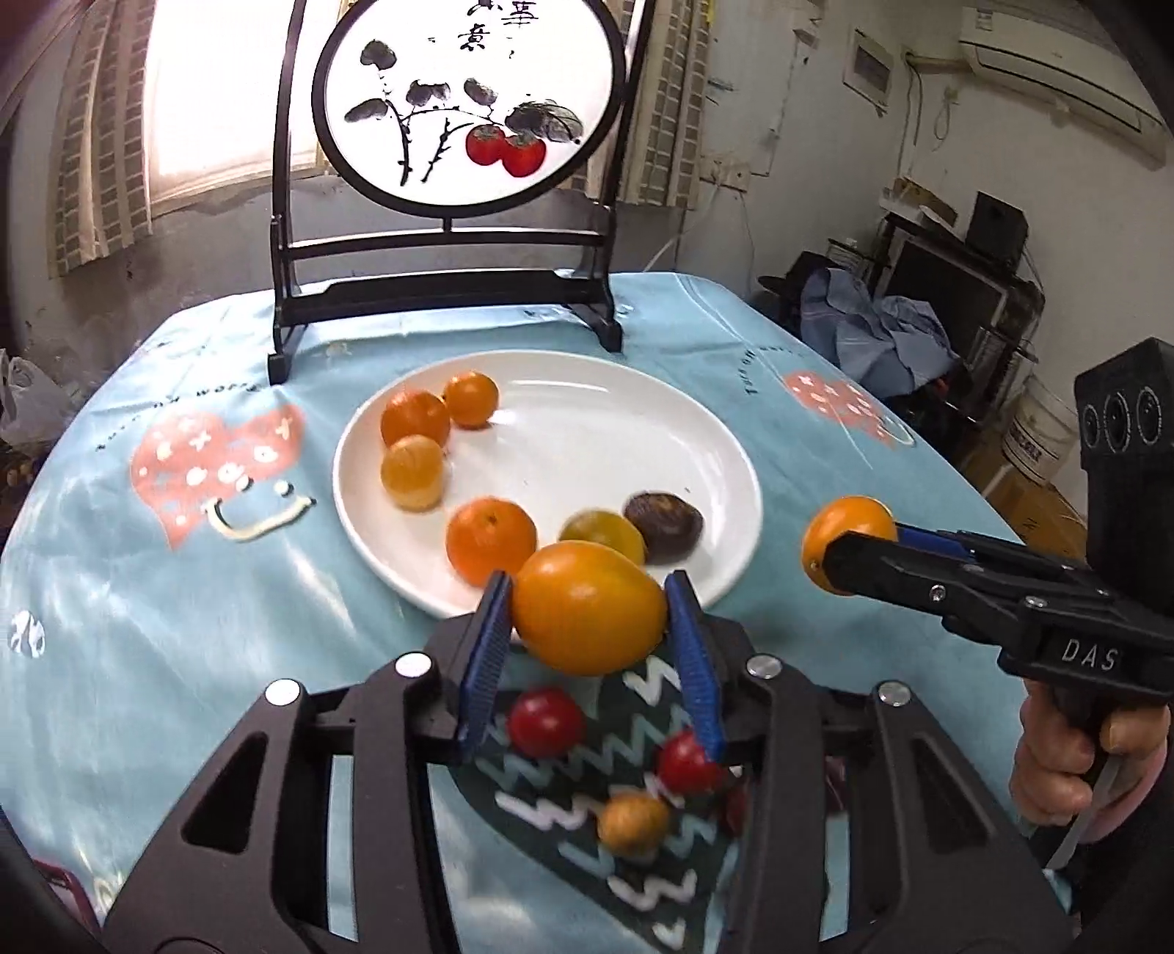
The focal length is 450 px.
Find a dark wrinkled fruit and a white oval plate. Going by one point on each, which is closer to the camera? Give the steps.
Dark wrinkled fruit: at (670, 525), depth ≈ 23.3 cm
White oval plate: at (577, 435), depth ≈ 32.5 cm
Comparison: 23.3 < 32.5
Closer: dark wrinkled fruit
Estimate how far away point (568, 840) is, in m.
0.131
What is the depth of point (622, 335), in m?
0.470
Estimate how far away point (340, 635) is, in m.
0.177
